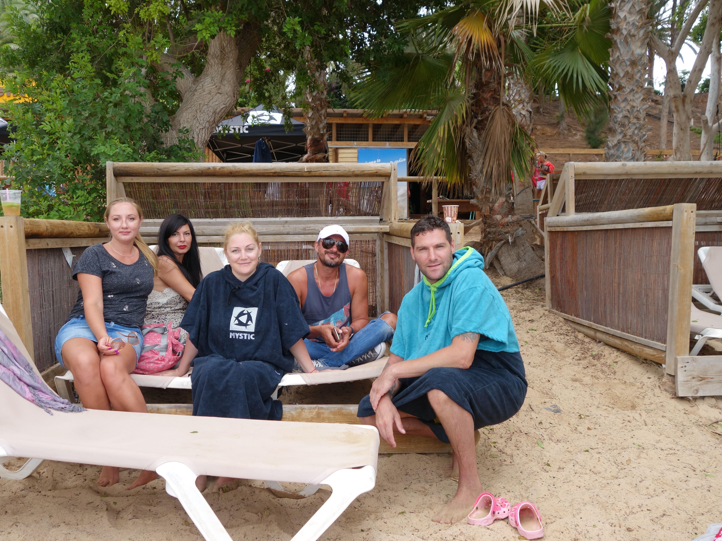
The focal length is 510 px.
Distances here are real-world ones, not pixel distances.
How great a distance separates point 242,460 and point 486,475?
1.48 metres

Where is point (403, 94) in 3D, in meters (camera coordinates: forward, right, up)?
(6.13, 0.51, 2.11)

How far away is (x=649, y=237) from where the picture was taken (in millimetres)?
3796

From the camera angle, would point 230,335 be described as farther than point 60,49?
No

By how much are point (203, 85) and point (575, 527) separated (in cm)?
552

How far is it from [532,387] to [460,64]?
12.4 ft

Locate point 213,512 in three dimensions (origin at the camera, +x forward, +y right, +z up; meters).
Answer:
(1.78, -0.52, -0.86)

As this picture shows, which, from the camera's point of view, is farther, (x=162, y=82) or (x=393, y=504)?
(x=162, y=82)

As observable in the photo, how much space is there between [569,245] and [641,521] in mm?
2982

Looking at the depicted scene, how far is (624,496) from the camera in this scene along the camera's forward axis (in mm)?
2523

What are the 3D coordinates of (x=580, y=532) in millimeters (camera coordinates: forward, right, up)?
(2215, 944, -1129)

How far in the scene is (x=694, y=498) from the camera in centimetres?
253

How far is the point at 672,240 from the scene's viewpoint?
3513 mm

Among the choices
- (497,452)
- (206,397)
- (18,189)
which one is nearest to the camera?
(206,397)

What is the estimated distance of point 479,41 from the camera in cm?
525

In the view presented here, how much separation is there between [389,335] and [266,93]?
6620 millimetres

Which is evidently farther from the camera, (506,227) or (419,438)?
(506,227)

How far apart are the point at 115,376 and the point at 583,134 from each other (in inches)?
1084

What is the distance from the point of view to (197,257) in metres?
3.49

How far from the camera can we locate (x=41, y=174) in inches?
166

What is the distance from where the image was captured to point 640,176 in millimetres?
4782

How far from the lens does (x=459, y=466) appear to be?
2.35 meters

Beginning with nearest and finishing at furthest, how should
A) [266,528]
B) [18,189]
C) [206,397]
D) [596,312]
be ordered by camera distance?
1. [266,528]
2. [206,397]
3. [18,189]
4. [596,312]
